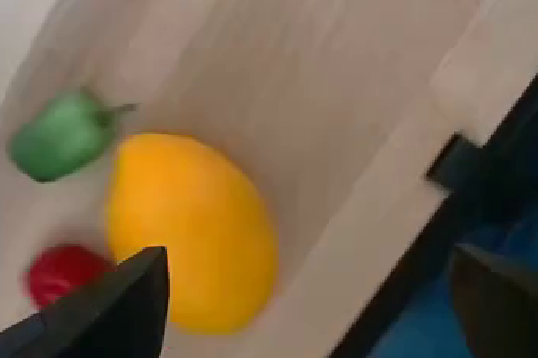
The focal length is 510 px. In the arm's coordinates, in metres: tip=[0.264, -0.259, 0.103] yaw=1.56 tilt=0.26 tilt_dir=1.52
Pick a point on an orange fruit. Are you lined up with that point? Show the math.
Orange fruit: pixel (189, 229)
Spot straight below the gripper: (242, 179)
Error right in the image ≈ -0.019 m
Error up in the image ≈ -0.009 m
Image right, in the arm's axes = (cos(yaw), sin(yaw)) = (cos(1.56), sin(1.56)) = (0.011, 1.000)
Image up, in the arm's axes = (-sin(yaw), cos(yaw)) = (-1.000, 0.011)
Move = error right · image right + error up · image up = -0.019 · (0.011, 1.000) + (-0.009) · (-1.000, 0.011) = (0.009, -0.019) m
New position = tip + move = (0.264, -0.259) + (0.009, -0.019) = (0.273, -0.278) m
Distance to move = √(0.009² + (-0.019)²) = 0.021 m
Lined up (within 0.02 m)? 0.021 ≥ 0.02, so no
